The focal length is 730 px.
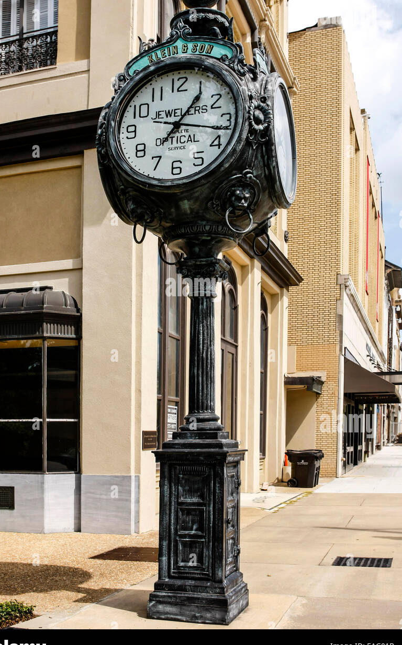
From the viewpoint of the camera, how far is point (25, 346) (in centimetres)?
1144

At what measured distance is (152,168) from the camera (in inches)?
231

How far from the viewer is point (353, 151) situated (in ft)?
98.5

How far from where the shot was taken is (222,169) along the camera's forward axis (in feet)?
18.4

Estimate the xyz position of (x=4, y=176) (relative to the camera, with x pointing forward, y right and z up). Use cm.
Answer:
(1244, -336, 251)

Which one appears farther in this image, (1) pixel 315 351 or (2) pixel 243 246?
(1) pixel 315 351

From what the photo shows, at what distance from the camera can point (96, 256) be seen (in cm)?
1136

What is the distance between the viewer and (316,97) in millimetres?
24470

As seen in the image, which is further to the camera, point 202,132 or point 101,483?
point 101,483

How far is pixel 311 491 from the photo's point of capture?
60.0 ft

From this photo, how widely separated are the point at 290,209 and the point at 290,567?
17714 mm

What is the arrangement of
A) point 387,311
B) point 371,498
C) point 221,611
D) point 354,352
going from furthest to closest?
point 387,311
point 354,352
point 371,498
point 221,611

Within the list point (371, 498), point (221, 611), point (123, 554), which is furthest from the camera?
point (371, 498)

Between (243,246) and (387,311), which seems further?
(387,311)

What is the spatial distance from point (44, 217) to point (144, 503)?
4929 millimetres

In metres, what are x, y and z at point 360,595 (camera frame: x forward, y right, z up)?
(6.55, 1.42, -2.43)

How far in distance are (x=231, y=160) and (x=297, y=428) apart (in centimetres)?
1841

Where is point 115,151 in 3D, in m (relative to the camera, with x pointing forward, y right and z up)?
(5.95, -0.70, 1.40)

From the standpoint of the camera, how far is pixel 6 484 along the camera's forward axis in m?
11.2

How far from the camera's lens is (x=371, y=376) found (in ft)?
81.9

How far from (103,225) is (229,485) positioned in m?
6.41

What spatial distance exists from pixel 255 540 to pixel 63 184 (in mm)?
6404

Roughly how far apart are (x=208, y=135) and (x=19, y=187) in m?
7.37
